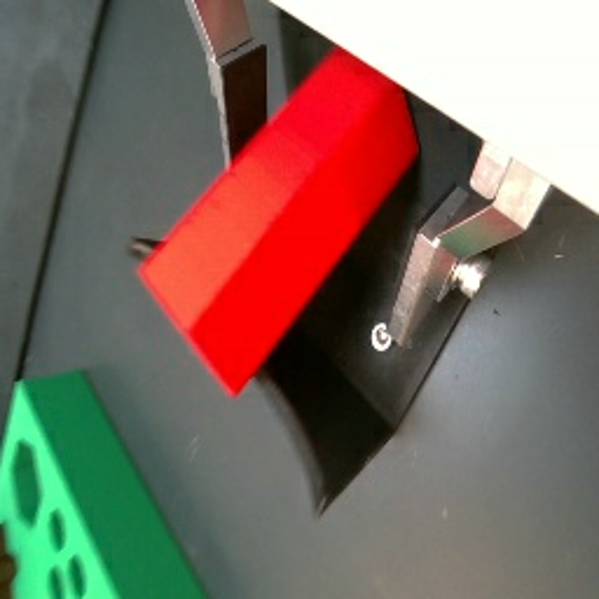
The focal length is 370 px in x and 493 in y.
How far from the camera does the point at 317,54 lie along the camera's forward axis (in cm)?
16.4

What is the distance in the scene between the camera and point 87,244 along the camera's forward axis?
1.063ft

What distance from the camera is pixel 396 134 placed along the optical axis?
137 mm

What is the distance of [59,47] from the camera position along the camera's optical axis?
0.981 ft

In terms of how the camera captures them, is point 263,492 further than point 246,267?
Yes

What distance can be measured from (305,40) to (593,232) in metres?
0.131

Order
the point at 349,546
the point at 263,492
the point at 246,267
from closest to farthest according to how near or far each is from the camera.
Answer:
the point at 246,267
the point at 349,546
the point at 263,492

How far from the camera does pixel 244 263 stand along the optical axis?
0.114 m

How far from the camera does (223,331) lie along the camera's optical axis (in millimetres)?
115

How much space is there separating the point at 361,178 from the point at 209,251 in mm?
58

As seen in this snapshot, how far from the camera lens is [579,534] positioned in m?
0.140

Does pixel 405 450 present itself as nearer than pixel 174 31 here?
Yes

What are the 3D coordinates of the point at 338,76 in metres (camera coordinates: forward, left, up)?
(0.135, -0.017, 0.063)

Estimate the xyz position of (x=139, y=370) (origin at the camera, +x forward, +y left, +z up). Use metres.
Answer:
(0.285, 0.120, -0.040)

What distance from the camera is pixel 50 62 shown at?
30.1cm

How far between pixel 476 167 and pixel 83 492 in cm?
28.2

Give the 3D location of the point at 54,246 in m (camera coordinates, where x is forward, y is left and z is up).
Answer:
(0.355, 0.232, 0.041)

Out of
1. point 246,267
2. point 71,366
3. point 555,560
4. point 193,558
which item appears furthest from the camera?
point 71,366

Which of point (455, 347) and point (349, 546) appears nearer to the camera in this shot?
point (455, 347)

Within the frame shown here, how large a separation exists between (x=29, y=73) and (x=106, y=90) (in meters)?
0.063

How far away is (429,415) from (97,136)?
1.015ft

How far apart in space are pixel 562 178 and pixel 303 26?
0.131m

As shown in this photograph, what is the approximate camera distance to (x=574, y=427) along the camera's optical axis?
14.0cm
